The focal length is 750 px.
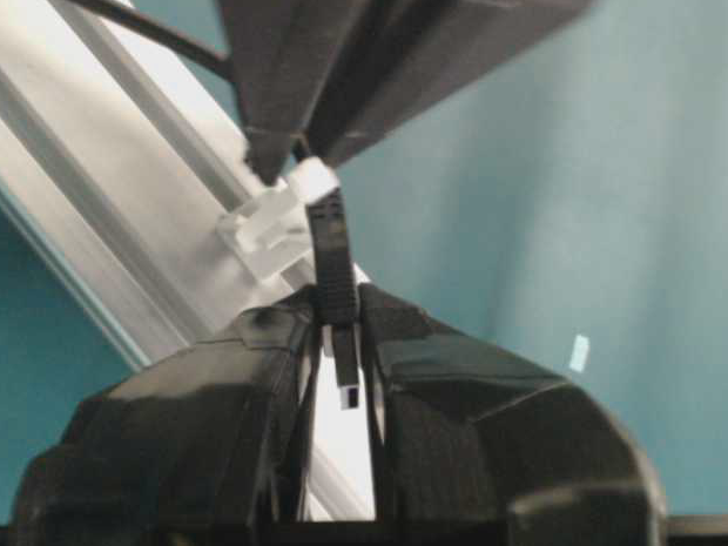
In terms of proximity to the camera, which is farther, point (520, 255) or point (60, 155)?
point (520, 255)

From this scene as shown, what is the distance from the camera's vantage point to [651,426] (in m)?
0.234

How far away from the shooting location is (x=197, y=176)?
197mm

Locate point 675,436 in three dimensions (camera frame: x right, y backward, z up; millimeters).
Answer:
(98, -236, -51)

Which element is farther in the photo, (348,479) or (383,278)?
(383,278)

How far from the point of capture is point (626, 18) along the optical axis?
0.289 m

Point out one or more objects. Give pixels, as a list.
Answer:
- white ring [276,218]
- cable [329,251]

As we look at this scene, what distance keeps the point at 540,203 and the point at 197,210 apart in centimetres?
11.7

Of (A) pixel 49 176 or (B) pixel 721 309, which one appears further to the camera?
(B) pixel 721 309

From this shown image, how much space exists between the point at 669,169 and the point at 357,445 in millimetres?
163

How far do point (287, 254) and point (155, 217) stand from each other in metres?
0.035

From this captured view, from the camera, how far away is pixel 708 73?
11.47 inches

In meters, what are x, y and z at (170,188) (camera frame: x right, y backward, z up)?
(-0.050, -0.193, 0.022)

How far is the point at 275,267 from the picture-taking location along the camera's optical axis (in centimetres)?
18.6

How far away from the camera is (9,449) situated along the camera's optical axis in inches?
7.28

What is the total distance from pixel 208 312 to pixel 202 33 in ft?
0.330

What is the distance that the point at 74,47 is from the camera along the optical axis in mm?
199

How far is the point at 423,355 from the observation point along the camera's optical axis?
113 millimetres
